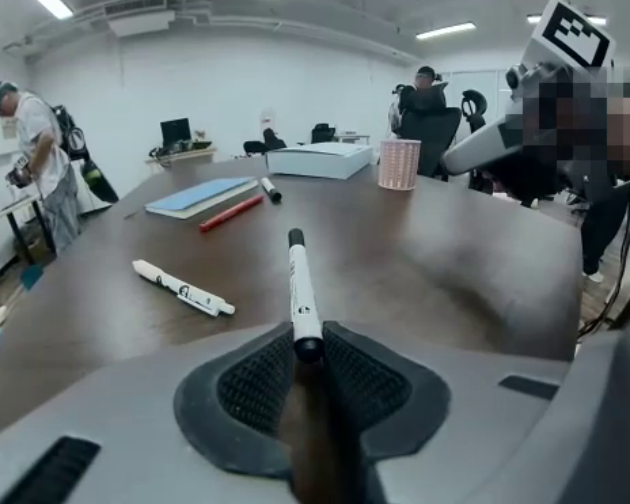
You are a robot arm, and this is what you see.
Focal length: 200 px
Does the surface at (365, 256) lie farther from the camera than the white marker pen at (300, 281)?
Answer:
yes
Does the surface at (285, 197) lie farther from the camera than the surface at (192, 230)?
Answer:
yes
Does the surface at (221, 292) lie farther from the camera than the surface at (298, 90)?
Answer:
no
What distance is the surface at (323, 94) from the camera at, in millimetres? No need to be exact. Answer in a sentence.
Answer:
Measured from the camera, the surface at (323, 94) is 3456 mm away.
